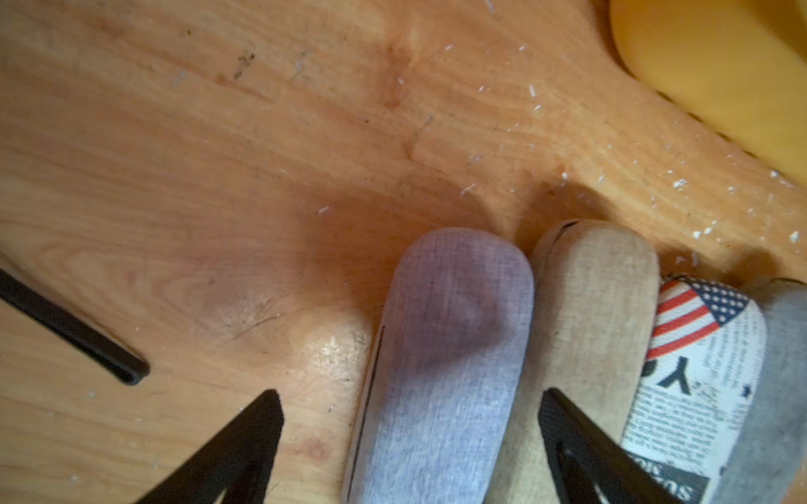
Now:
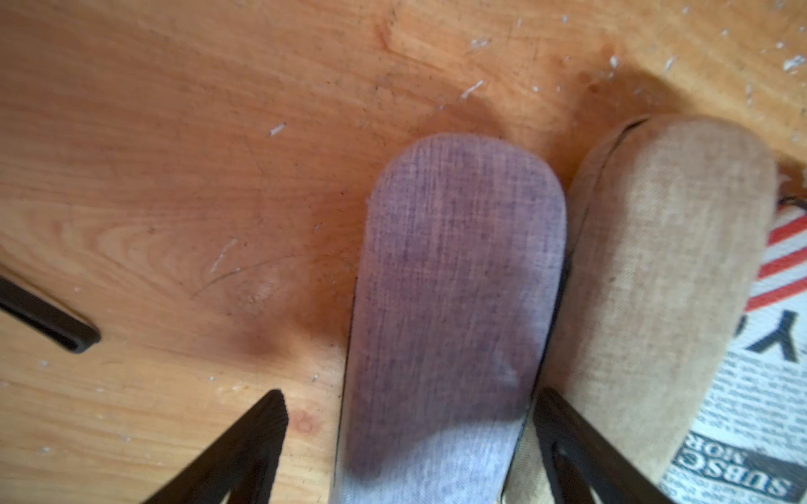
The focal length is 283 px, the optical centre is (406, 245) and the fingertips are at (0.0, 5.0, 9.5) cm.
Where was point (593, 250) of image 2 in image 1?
[544, 311]
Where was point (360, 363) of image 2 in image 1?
[386, 393]
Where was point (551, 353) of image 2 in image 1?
[519, 388]
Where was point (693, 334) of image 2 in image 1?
[612, 372]
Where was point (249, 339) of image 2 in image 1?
[279, 374]
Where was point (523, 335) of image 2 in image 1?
[503, 374]
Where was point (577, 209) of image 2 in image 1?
[537, 281]
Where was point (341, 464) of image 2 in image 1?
[361, 479]
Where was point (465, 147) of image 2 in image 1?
[467, 241]
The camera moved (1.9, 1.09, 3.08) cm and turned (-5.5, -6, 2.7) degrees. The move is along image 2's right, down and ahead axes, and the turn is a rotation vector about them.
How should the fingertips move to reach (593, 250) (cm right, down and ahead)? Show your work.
In image 1: (544, 311)
Lens distortion: small, but non-square pixels can throw off triangulation
Depth ≈ 8.2 cm
Right of the camera = (x − centre x) × depth / focal length = (593 − 406) × 8.2 / 283 = 5.4 cm
Down from the camera = (y − centre y) × depth / focal length = (250 − 245) × 8.2 / 283 = 0.1 cm
From the fingertips = (right, down, depth) − fingertips = (5.4, 0.1, 8.2) − (0.0, 5.0, 9.5) = (5.4, -4.9, -1.3) cm
Is that point where the fingertips would close? no
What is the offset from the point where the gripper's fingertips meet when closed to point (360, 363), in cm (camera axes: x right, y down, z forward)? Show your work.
In image 1: (386, 393)
Lens distortion: small
Corrected for the turn = (386, 393) rotated by (5.5, 6, -2.7) degrees = (422, 360)
Parallax in x = 422 − 360 = 62 px
Pixels from centre = 422 − 406 = 16 px
Depth = (focal length × move right − pixels from centre × move ahead) / parallax = (283 × 1.9 − 16 × 3.08) / 62 = (537.7 − 49.28) / 62 = 488.42 / 62 = 7.9 cm
Right of the camera ≈ -1.3 cm
Down from the camera ≈ 3.1 cm
From the fingertips = (right, down, depth) − fingertips = (-1.3, 3.1, 7.9) − (0.0, 5.0, 9.5) = (-1.3, -1.9, -1.6) cm
Is that point where the fingertips would close? no
